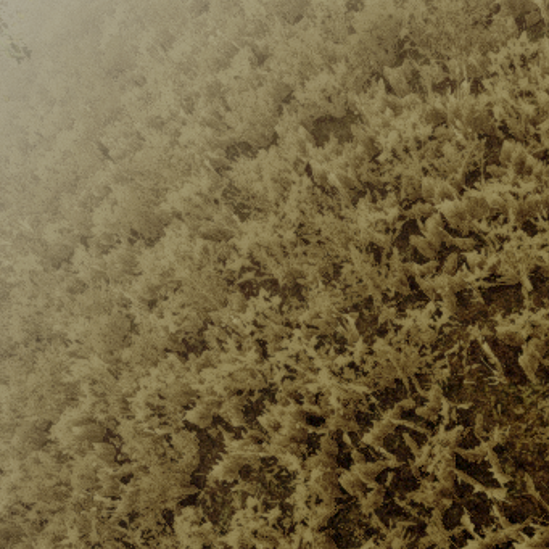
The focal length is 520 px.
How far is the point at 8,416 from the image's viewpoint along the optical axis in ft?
19.6

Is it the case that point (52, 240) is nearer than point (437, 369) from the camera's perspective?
No

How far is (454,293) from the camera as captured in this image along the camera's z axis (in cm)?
413

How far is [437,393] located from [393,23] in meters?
3.71

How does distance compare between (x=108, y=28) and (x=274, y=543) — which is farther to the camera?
(x=108, y=28)

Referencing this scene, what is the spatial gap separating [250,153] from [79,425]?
3667mm

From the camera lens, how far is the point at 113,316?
231 inches

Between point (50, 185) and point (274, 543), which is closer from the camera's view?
point (274, 543)

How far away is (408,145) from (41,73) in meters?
9.38

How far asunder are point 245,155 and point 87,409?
347 centimetres

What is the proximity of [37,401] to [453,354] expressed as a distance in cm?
441

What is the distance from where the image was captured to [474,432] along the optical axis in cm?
341

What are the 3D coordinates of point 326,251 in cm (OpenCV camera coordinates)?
(43, -18, 450)

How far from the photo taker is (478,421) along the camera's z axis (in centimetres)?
344

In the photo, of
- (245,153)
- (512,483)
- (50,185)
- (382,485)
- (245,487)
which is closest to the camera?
(512,483)

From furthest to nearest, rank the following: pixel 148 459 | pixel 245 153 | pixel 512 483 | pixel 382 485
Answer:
pixel 245 153 → pixel 148 459 → pixel 382 485 → pixel 512 483

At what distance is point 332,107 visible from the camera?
559 centimetres

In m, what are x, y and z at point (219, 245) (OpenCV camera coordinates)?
(-0.61, -0.29, 5.60)

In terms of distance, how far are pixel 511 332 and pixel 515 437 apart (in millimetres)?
693

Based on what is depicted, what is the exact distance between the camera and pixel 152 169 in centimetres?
651

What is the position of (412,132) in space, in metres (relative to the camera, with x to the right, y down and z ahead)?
(1.16, -1.18, 4.57)

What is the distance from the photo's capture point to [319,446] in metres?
4.12

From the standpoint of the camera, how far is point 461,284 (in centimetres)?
405
